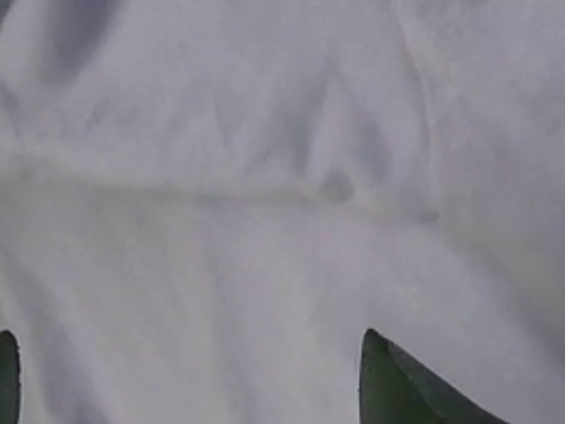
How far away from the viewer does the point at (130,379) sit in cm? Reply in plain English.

The depth is 28.4 cm.

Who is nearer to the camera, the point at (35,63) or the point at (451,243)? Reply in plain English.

I'd say the point at (451,243).

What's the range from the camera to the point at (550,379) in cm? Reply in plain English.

It's 17.3 cm away.

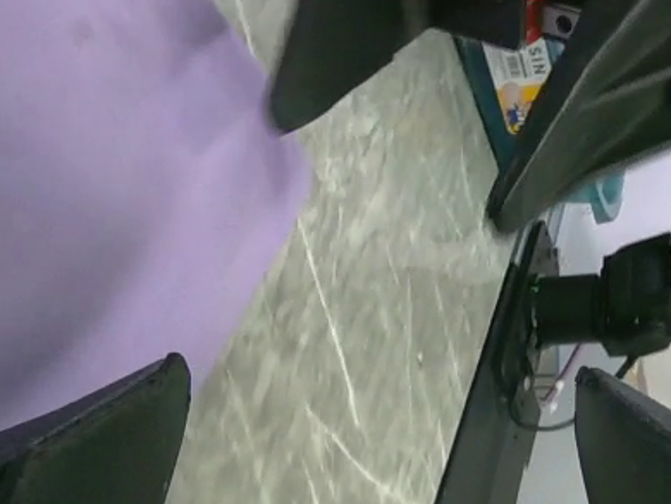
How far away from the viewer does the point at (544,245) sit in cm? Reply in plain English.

The depth is 64.2 cm.

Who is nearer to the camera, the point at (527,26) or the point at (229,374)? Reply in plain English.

I'd say the point at (527,26).

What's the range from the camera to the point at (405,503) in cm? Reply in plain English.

It's 39.3 cm away.

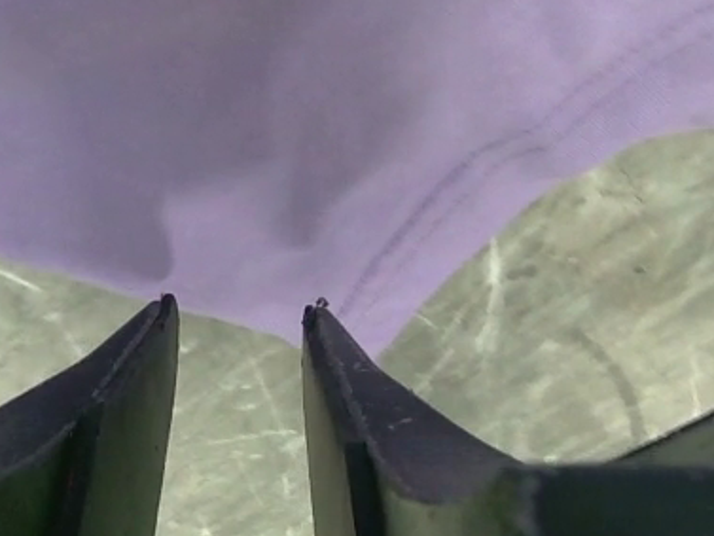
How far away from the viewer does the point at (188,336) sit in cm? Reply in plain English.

The depth is 17.5 cm.

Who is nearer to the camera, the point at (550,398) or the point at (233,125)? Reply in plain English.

I'd say the point at (233,125).

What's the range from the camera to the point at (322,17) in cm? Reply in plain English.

It's 12.5 cm away.

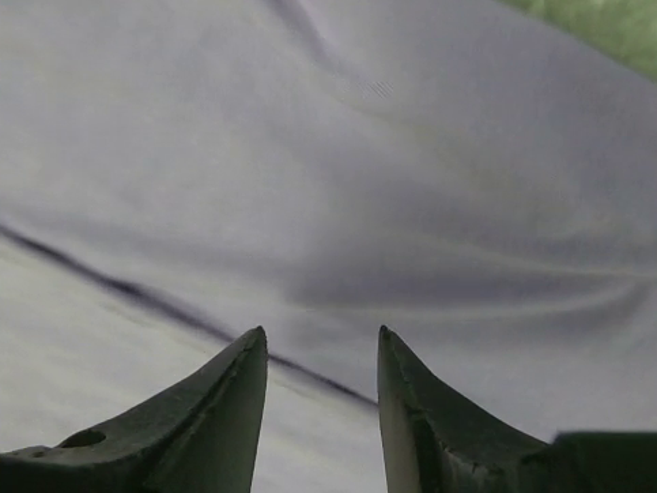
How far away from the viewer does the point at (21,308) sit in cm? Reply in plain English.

The depth is 18.3 cm.

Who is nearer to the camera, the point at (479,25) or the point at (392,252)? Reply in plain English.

I'd say the point at (479,25).

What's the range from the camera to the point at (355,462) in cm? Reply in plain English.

It's 21.6 cm away.

